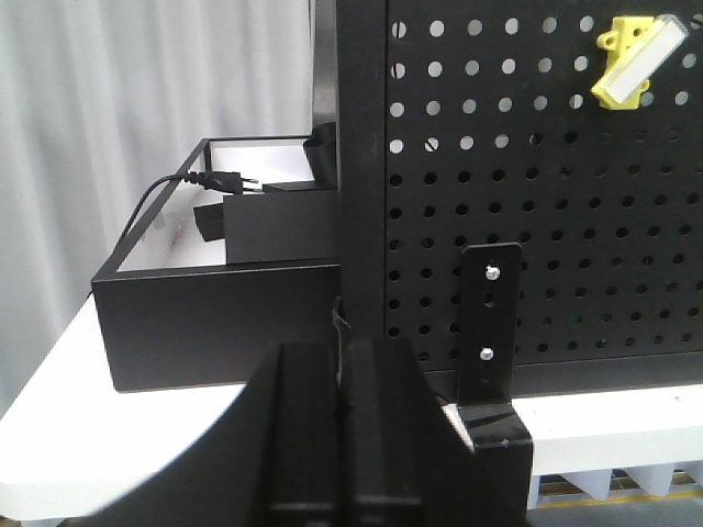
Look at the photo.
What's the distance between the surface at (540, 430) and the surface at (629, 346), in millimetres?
Roughly 67 mm.
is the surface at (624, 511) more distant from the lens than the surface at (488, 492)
Yes
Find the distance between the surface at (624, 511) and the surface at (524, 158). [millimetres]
Somewhere around 1301 mm.
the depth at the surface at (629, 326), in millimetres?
286 mm from the camera.
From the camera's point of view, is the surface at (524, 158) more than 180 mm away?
Yes
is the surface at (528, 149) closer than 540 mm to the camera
Yes
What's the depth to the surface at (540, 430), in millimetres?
Depth: 281 mm.
